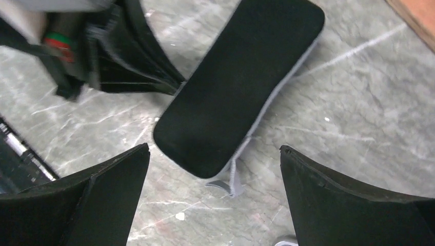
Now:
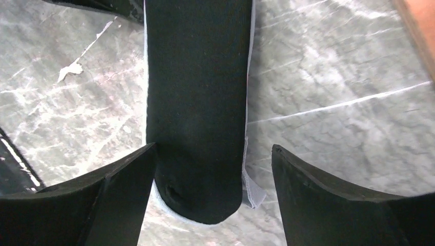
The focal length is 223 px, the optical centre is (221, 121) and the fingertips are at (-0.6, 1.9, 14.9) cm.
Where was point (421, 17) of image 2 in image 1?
out of view
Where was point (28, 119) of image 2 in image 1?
[60, 133]
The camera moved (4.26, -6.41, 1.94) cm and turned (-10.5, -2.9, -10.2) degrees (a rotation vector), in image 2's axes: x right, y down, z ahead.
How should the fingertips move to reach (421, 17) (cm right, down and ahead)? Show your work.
Match in image 1: out of view, so can't triangulate
Depth by eye ≈ 14.5 cm
Right of the camera ≈ 13.1 cm
Down from the camera ≈ -6.9 cm
Offset = (right, down, depth) - fingertips = (13.1, -6.9, 14.5) - (-0.6, 1.9, 14.9) = (13.7, -8.8, -0.4) cm
Would the fingertips close on that exact spot? no
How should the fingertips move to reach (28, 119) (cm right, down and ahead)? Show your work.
Match in image 1: (60, 133)
Lens distortion: small
Without the rotation = (60, 133) rotated by (10.5, 2.9, 10.2) degrees = (78, 65)
Shift in y = 65 - 119 = -54 px
Pixels from centre = 65 - 121 = -56 px
Depth = (focal length · move down - pixels from centre · move ahead) / shift = (223 · (-6.41) - (-56) · 1.94) / (-54) = (-1429.43 - (-108.64)) / (-54) = -1320.79 / (-54) = 24.5 cm
Right of the camera ≈ -21.4 cm
Down from the camera ≈ -0.3 cm
Offset = (right, down, depth) - fingertips = (-21.4, -0.3, 24.5) - (-0.6, 1.9, 14.9) = (-20.8, -2.2, 9.6) cm
Would the fingertips close on that exact spot? no
